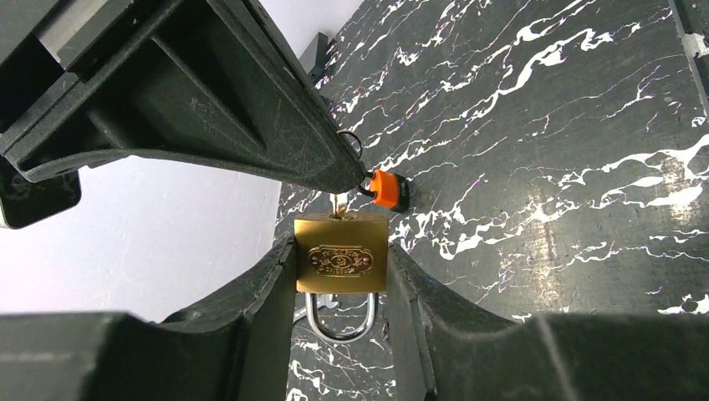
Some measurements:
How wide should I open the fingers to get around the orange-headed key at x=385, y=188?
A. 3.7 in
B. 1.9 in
B.
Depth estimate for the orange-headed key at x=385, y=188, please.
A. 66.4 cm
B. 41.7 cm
B.
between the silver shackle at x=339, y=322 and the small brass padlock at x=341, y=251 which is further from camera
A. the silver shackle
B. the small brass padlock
A.
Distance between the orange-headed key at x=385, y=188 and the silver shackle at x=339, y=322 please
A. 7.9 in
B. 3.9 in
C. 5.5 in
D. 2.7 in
A.
